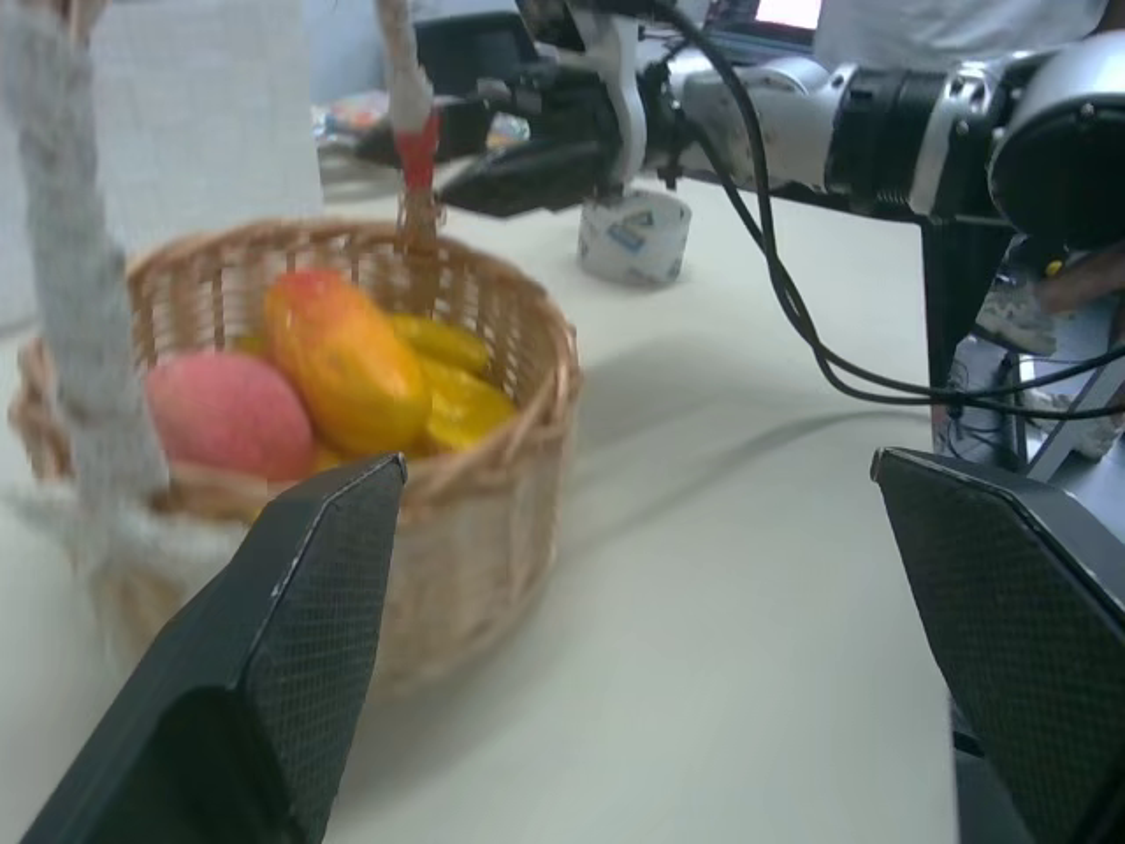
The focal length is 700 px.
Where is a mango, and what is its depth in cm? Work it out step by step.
Pixel: (357, 377)
Edge pixels: (299, 390), (392, 330)
Span in the image = √((392 - 299)² + (390 - 330)²) = 111 px
Actual span ≈ 4.5 cm
Distance from the camera = focal length · actual span / span in the image = 700 · 4.5 / 111 = 28.4 cm
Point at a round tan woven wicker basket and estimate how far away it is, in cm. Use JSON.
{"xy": [475, 544], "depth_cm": 20.6}
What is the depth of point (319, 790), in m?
0.066
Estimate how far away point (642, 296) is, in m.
0.510
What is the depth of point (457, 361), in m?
0.336
